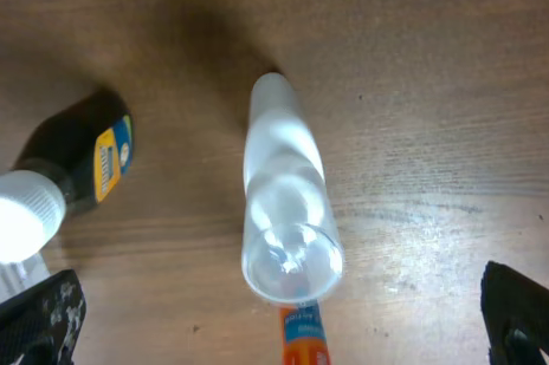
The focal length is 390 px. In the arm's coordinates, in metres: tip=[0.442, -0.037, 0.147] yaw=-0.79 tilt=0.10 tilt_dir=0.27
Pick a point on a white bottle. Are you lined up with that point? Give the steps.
White bottle: pixel (291, 254)
Where the gripper would land: (262, 236)
Offset right in the image ≈ 0.009 m
Offset up in the image ≈ -0.006 m
Image right, in the arm's axes = (cos(yaw), sin(yaw)) = (cos(-0.79), sin(-0.79)) = (0.704, -0.710)
Image up, in the arm's axes = (-sin(yaw), cos(yaw)) = (0.710, 0.704)
Move = offset right * image right + offset up * image up = 0.009 * (0.704, -0.710) + (-0.006) * (0.710, 0.704) = (0.002, -0.011) m
Goal = tip + move = (0.442, -0.037) + (0.002, -0.011) = (0.444, -0.048) m
Length of the move = sqrt(0.002^2 + (-0.011)^2) = 0.011 m
Lined up (within 0.02 m)? 0.011 < 0.02, so yes
